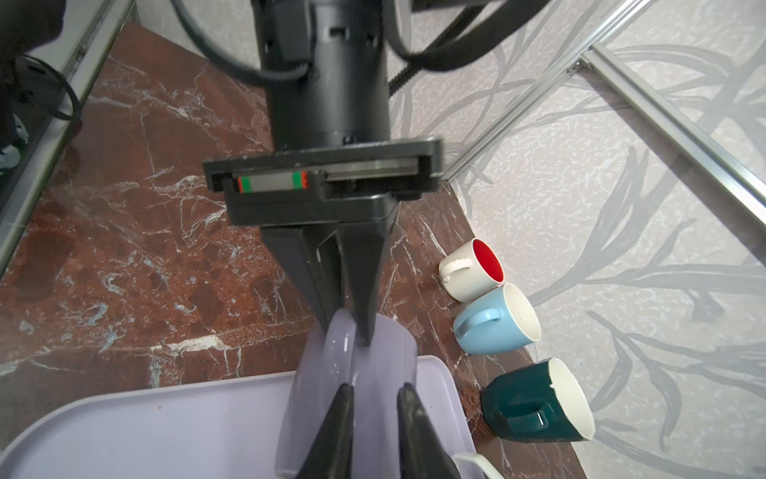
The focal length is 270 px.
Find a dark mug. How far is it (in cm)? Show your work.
Position in the image: (536, 408)
Endpoints: (489, 425), (583, 394)
Size in the image = sqrt((583 - 489)**2 + (425 - 394)**2) = 99 px
Real size ~ 12.7 cm
Distance = focal length * real size / size in the image = 270 * 12.7 / 99 = 34.6 cm
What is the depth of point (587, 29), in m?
0.566
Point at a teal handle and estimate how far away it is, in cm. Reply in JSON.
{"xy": [490, 315], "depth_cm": 35.3}
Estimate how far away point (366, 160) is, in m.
0.104
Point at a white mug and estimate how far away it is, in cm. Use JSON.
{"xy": [472, 275], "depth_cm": 44.1}
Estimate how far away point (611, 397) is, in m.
0.488
